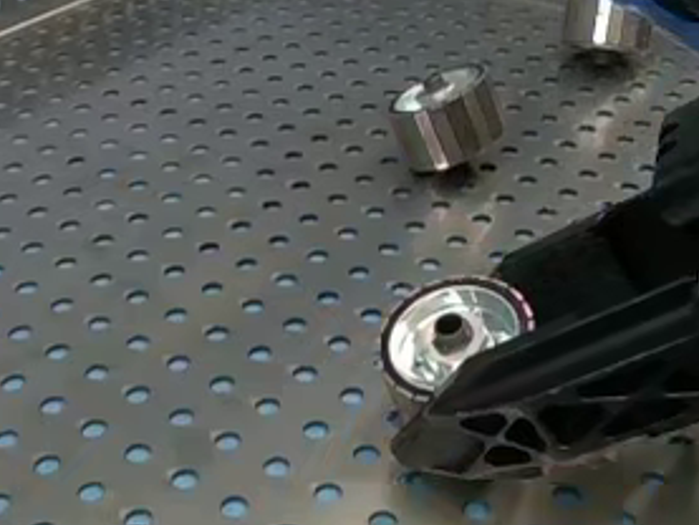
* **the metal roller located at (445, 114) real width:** 3.3 cm
